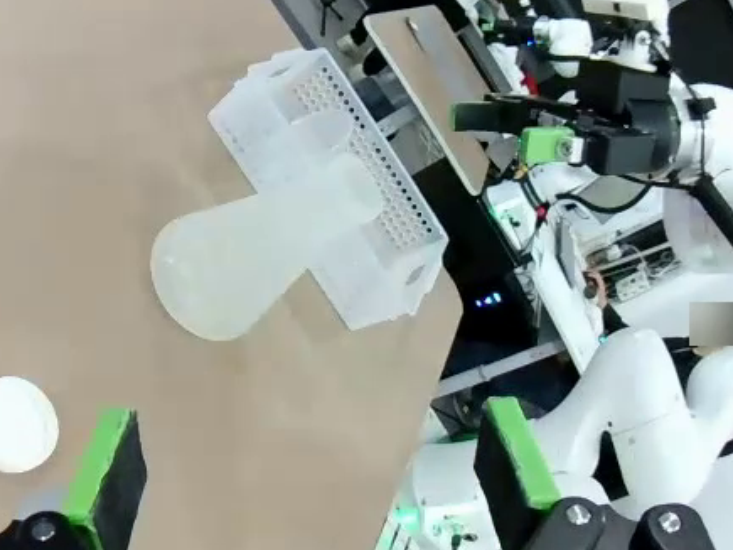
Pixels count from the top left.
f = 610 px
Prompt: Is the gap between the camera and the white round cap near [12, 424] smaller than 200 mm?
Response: nope

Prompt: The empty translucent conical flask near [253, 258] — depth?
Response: 398 mm

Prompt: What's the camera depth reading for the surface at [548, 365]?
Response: 2385 mm

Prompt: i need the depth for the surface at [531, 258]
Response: 1836 mm

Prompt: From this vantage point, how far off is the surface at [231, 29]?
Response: 684 mm

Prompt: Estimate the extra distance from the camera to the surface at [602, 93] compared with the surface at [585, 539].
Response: 330 mm

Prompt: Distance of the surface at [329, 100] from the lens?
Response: 725 mm

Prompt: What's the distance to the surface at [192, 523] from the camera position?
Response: 363 mm

